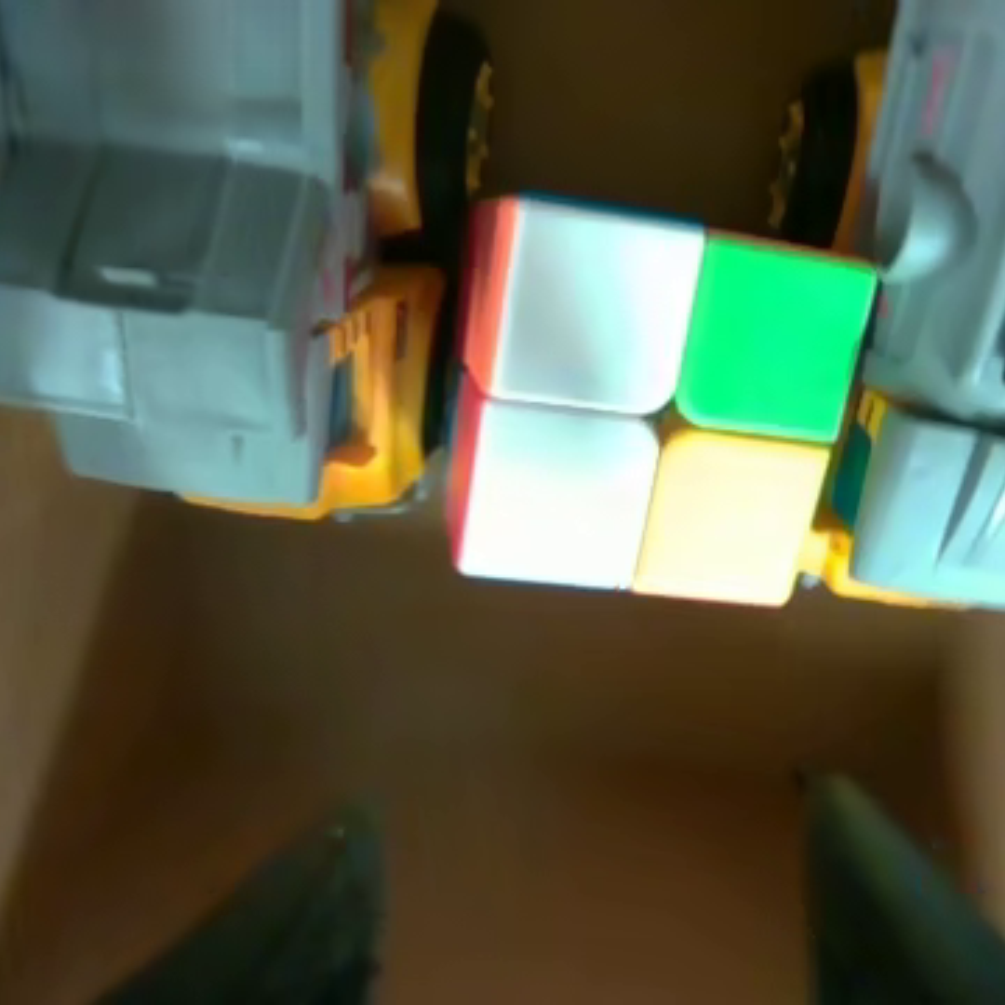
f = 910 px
- The cube located at (738,484) width (cm)? Round it.
= 2
